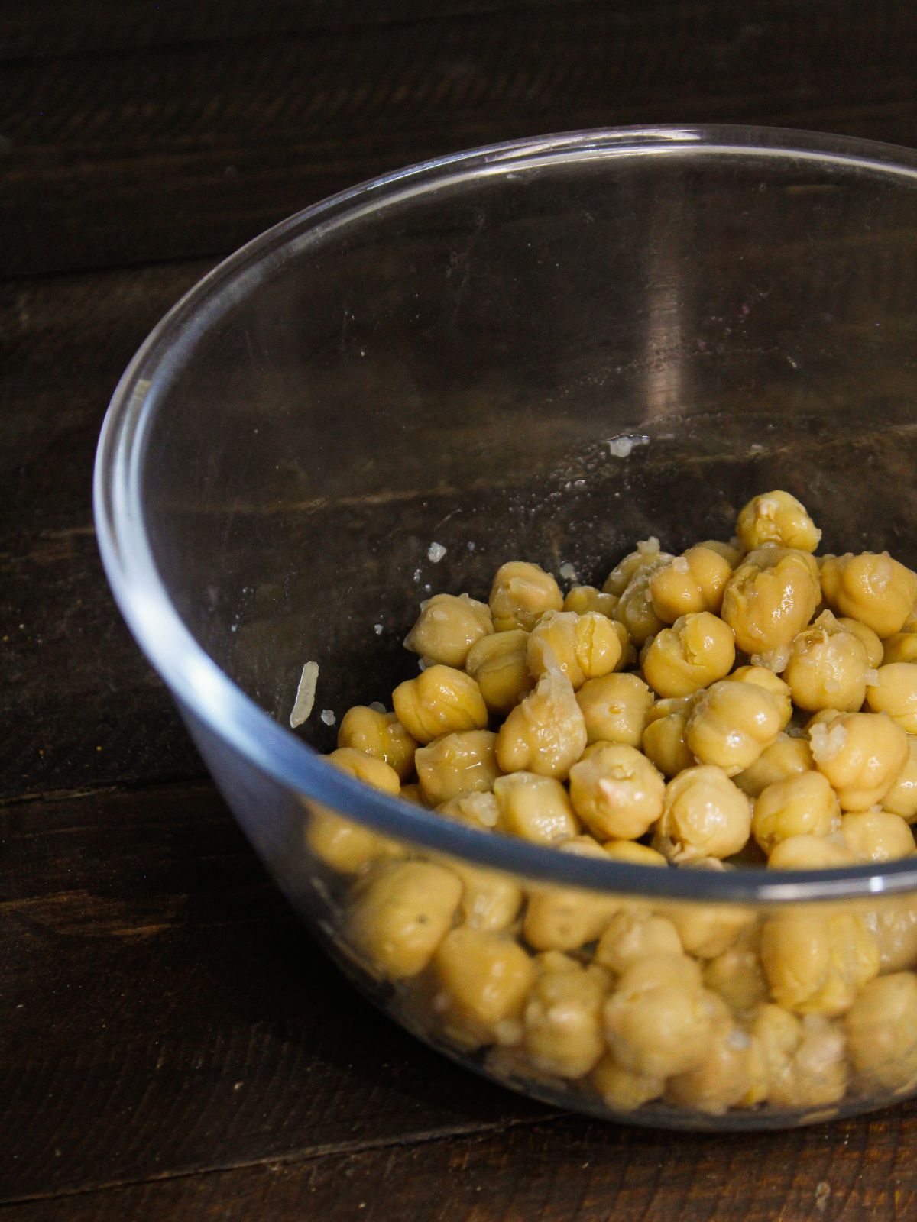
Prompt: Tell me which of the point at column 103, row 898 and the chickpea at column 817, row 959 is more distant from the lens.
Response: the point at column 103, row 898

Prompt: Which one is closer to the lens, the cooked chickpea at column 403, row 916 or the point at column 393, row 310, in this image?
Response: the cooked chickpea at column 403, row 916

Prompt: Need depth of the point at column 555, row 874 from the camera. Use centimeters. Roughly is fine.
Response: 21 centimeters

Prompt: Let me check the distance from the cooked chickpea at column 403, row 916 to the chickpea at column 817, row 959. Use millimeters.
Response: 45 millimeters

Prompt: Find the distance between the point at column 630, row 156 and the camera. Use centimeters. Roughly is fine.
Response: 30 centimeters

